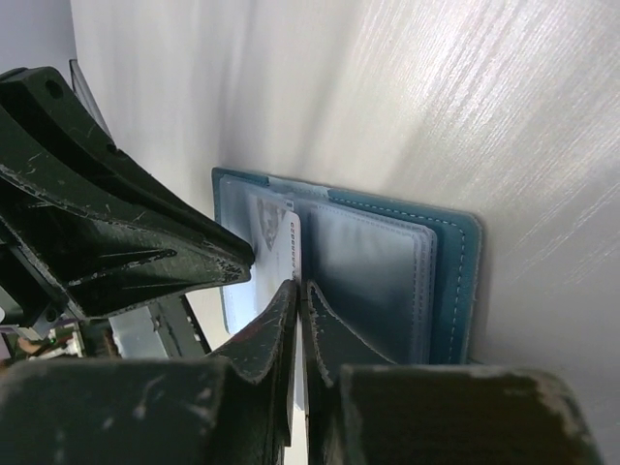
pixel (432, 168) depth: 10.2 cm
camera depth of pixel (187, 174): 26.2 cm
camera-to-pixel (166, 73) distance: 25.5 cm
depth reading for pixel (461, 285): 10.0 cm
closer to viewer pixel (405, 193) vs pixel (604, 435): Pixel (604, 435)
depth at pixel (380, 143): 11.6 cm
